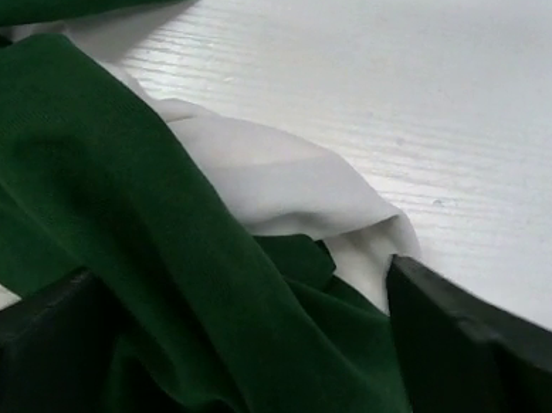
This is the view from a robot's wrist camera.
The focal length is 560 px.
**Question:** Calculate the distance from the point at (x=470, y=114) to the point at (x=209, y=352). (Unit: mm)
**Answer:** Approximately 157 mm.

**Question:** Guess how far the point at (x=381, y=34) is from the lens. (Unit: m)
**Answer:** Roughly 0.229 m.

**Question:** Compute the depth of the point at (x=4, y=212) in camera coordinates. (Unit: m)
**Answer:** Roughly 0.162 m from the viewpoint.

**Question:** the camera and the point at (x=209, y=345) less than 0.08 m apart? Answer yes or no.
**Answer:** No.

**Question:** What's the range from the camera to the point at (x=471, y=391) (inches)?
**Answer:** The depth is 3.4 in.

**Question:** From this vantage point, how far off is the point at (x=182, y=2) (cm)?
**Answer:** 22.4 cm from the camera.

